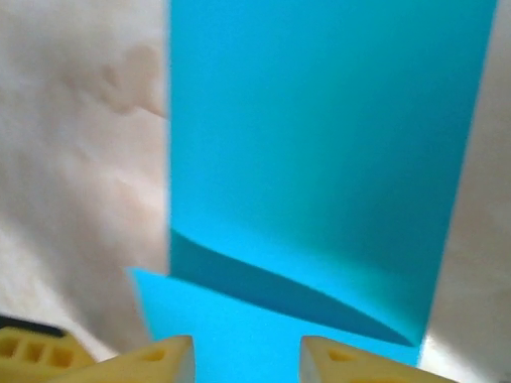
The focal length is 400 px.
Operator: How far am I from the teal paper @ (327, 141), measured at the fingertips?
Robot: 58 millimeters
